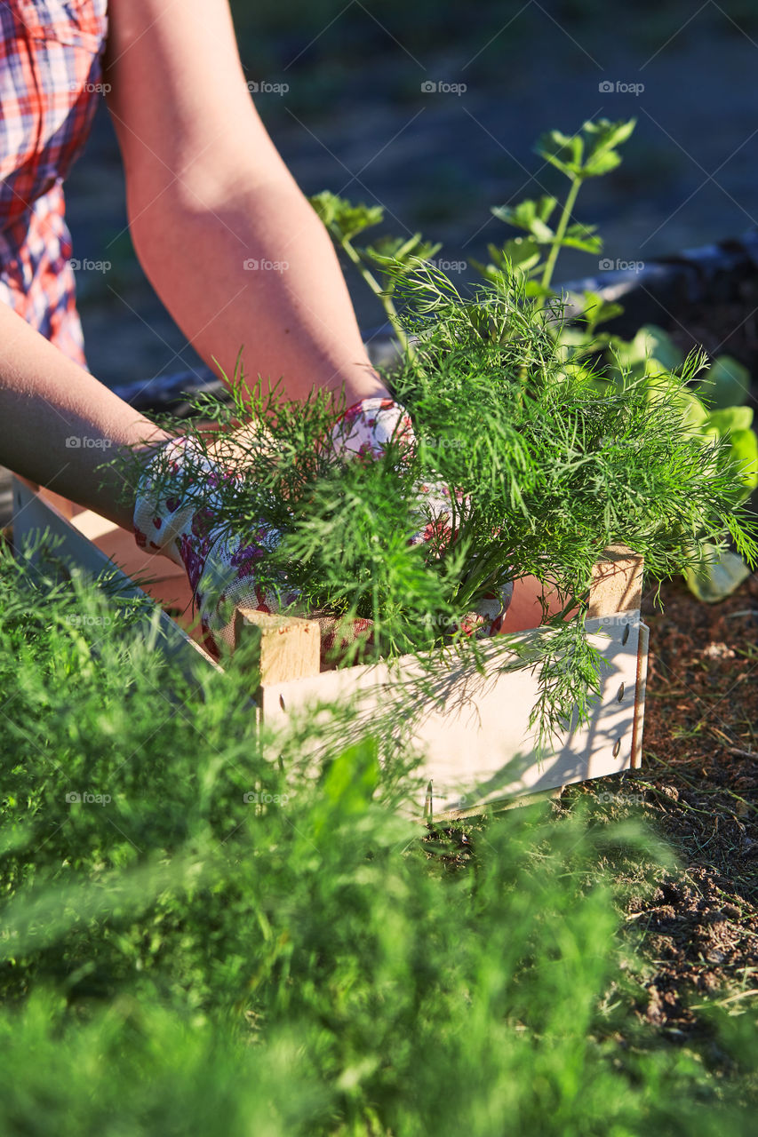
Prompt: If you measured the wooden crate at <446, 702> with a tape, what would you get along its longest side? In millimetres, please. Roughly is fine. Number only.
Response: 431

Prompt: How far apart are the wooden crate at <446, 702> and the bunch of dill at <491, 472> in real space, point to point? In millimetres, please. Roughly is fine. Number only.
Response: 169

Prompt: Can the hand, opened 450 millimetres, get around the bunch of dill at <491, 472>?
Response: yes

